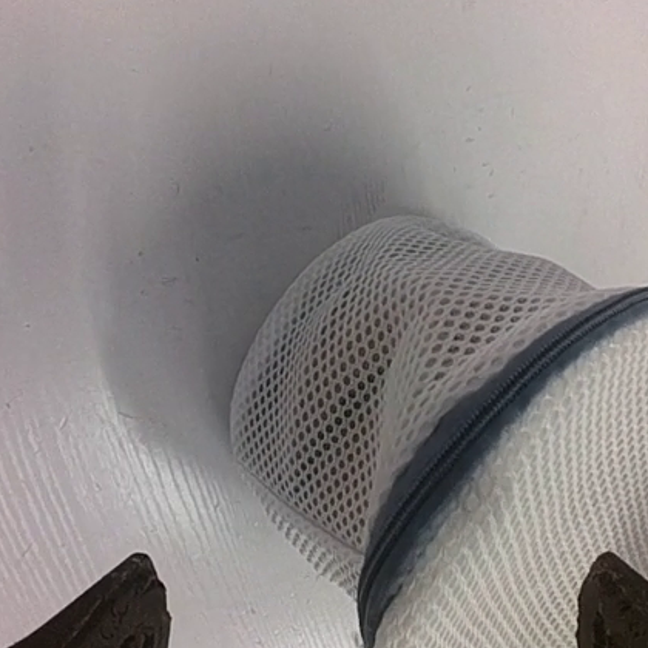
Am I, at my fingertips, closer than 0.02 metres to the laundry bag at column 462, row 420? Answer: nope
